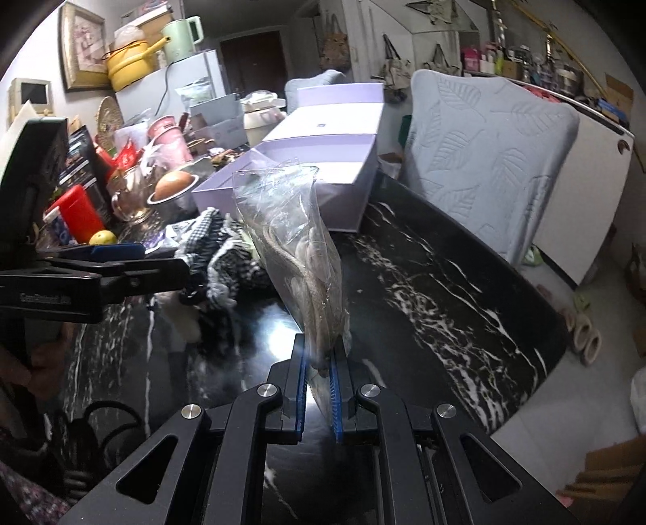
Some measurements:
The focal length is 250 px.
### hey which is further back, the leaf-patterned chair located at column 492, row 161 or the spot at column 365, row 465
leaf-patterned chair located at column 492, row 161

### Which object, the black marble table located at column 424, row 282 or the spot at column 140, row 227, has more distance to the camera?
spot at column 140, row 227

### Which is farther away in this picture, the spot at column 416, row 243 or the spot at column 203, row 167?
spot at column 203, row 167

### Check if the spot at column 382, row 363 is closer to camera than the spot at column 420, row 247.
yes

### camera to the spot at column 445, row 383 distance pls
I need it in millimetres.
140

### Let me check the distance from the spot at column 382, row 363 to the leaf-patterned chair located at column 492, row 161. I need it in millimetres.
477

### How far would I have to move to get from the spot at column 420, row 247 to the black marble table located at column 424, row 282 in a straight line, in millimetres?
50

